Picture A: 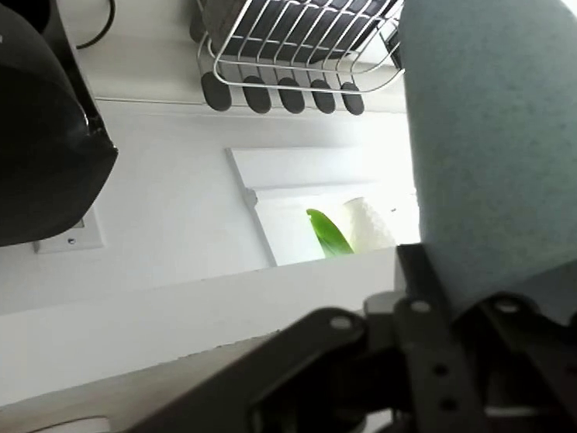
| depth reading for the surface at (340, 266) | 36.1 cm |
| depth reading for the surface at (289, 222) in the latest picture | 78.7 cm |
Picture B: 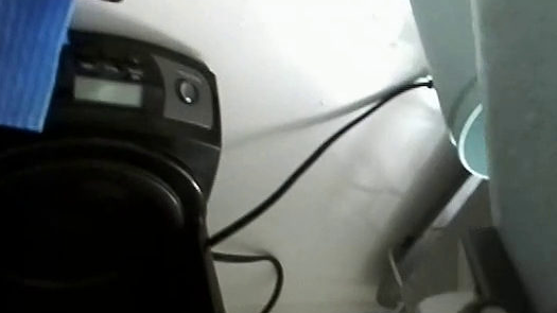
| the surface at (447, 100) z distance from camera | 39.4 cm |
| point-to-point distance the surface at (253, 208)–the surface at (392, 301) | 18.2 cm |
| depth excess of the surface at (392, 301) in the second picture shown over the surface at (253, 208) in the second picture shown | 9.5 cm |
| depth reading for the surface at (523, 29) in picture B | 16.0 cm |
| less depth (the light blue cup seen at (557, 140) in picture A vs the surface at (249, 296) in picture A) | the light blue cup seen at (557, 140) in picture A |
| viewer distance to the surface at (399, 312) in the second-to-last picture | 12.5 cm |
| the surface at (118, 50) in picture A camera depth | 75.1 cm |
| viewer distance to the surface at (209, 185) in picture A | 75.1 cm |
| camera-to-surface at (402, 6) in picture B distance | 49.6 cm |
